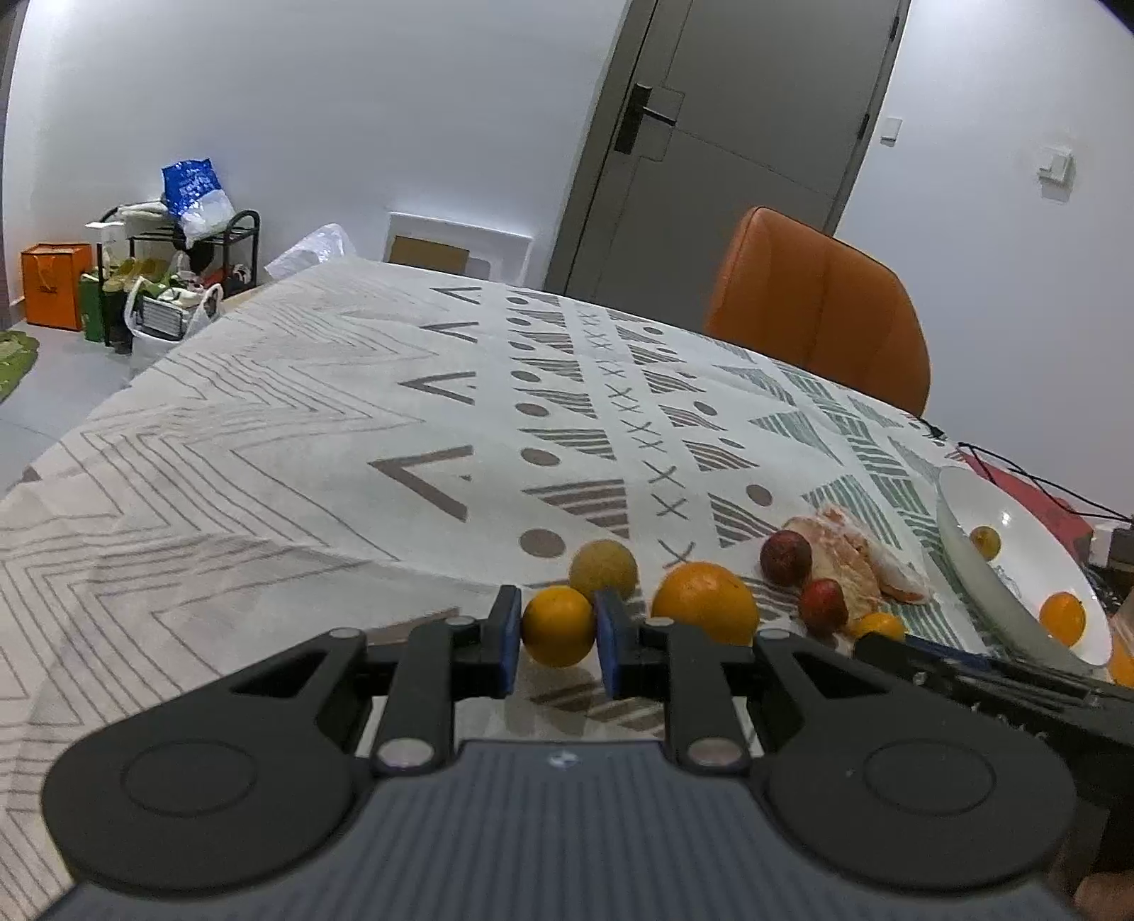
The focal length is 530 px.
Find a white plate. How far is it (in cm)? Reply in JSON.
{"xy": [1006, 606], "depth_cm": 21.8}
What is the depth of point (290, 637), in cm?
14.4
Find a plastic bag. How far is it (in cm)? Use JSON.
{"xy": [324, 244], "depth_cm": 132.7}
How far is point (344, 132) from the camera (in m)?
1.298
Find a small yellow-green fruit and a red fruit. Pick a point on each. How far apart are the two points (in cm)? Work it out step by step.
Small yellow-green fruit: pixel (604, 564), depth ≈ 18.5 cm
Red fruit: pixel (821, 599), depth ≈ 20.3 cm
Difference across the image ≈ 9.9 cm
Depth difference = 20.3 - 18.5 = 1.8 cm
Total distance = sqrt(difference across the image^2 + depth difference^2) = sqrt(9.9^2 + 1.8^2) = 10.1 cm
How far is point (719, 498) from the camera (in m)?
0.264
